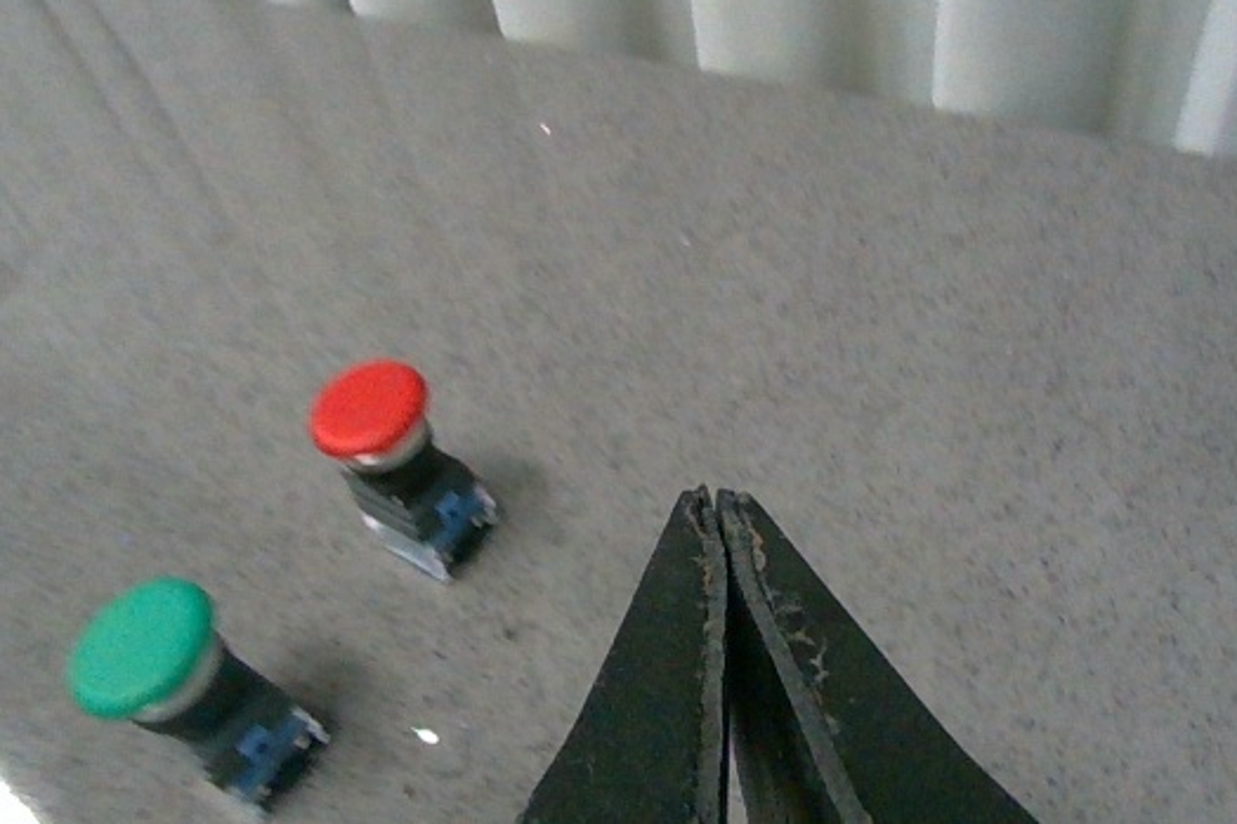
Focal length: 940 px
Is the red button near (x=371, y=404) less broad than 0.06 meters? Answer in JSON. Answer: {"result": true}
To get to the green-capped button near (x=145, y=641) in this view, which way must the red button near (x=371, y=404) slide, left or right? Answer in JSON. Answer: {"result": "left"}
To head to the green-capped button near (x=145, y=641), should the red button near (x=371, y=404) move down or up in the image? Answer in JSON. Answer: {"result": "down"}
